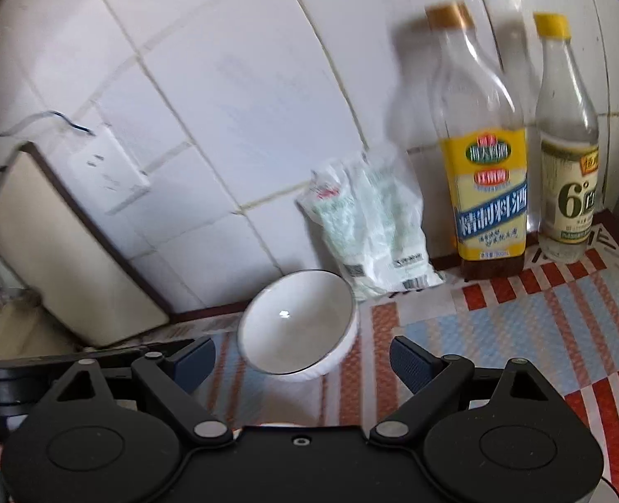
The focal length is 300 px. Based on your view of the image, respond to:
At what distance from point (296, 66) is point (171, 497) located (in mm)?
275

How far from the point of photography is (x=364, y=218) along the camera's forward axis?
0.948 ft

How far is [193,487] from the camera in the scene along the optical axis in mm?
37

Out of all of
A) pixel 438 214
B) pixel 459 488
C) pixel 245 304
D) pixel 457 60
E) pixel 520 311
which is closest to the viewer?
pixel 459 488

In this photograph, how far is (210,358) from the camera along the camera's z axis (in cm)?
11.6

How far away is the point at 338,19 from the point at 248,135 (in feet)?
0.445

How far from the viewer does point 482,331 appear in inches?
9.61

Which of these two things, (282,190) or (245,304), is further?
(245,304)

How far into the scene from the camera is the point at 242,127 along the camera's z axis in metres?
0.265

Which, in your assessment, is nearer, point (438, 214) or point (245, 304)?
point (438, 214)

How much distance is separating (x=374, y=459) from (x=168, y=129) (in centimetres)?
31.1

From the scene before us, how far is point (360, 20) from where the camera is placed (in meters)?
0.193

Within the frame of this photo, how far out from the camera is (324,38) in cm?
20.7

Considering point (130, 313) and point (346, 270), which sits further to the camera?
point (130, 313)

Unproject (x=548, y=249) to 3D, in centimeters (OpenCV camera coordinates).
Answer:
(25.8, -0.7, 25.6)

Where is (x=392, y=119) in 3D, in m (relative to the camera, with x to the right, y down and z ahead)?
(0.075, -0.119, 0.251)

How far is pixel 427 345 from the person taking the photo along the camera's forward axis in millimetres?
257

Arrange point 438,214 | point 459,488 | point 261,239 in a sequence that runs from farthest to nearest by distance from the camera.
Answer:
point 261,239, point 438,214, point 459,488

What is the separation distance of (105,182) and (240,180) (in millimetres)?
172

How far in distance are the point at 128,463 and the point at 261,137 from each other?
276 millimetres

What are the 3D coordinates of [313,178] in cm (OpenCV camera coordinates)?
(0.4, -7.2, 29.8)

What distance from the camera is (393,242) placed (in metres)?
0.289

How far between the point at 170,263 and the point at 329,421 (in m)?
0.290
